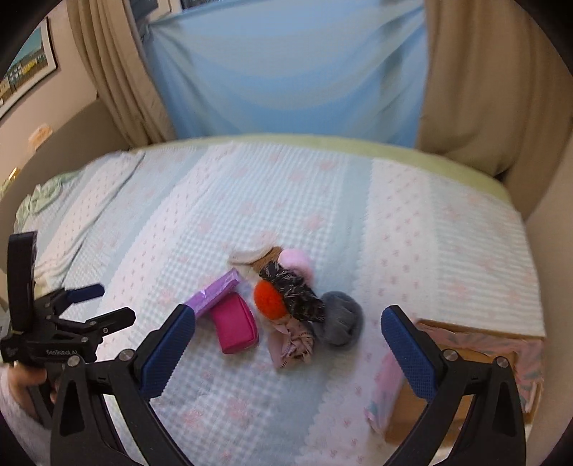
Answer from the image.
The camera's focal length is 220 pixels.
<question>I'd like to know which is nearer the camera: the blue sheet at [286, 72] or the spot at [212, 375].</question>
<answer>the spot at [212, 375]</answer>
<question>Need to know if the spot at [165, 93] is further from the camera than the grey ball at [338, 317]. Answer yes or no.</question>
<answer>yes</answer>
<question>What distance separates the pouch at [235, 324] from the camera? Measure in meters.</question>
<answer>roughly 0.330 m</answer>
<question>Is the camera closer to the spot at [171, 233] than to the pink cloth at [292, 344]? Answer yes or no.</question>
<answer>no</answer>
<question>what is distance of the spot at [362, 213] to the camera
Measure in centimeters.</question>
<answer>roughly 45.3 cm</answer>
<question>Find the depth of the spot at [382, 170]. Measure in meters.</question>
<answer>roughly 0.518 m</answer>
